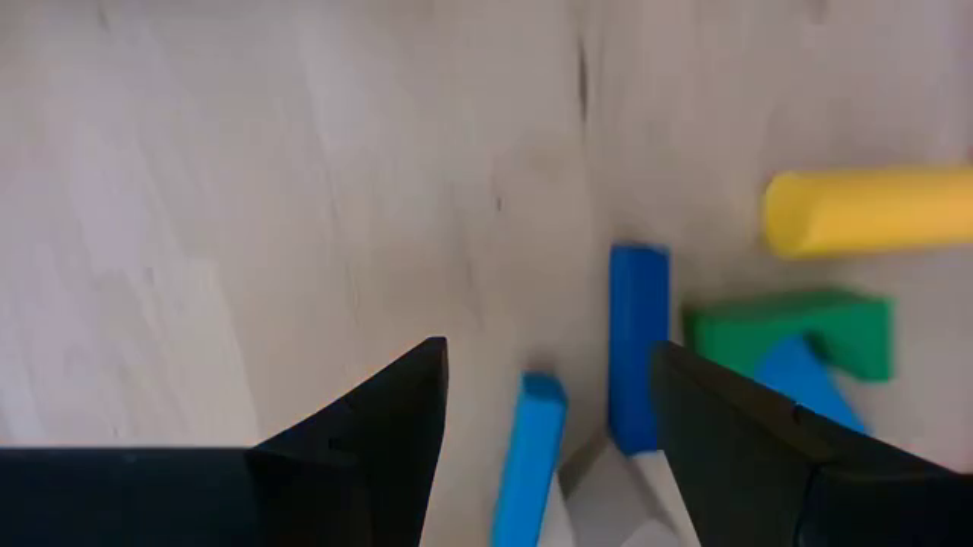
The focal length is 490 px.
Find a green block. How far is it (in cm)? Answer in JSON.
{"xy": [843, 319], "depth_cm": 16.0}
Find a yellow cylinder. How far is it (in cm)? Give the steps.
Position in the image: (884, 210)
Edges: (867, 170), (870, 251)
Span in the image = sqrt((870 - 867)**2 + (251 - 170)**2) = 81 px
Physical span ~ 2.6 cm
Depth = focal length * physical span / span in the image = 490 * 2.6 / 81 = 15.7 cm
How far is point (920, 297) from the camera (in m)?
0.192
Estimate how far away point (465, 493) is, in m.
0.198
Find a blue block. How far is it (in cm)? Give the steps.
Position in the image: (541, 403)
Edges: (507, 457), (555, 467)
Span in the image = sqrt((555 - 507)**2 + (467 - 457)**2) = 49 px
Physical span ~ 1.7 cm
Depth = focal length * physical span / span in the image = 490 * 1.7 / 49 = 17.0 cm
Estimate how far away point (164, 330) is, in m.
0.187
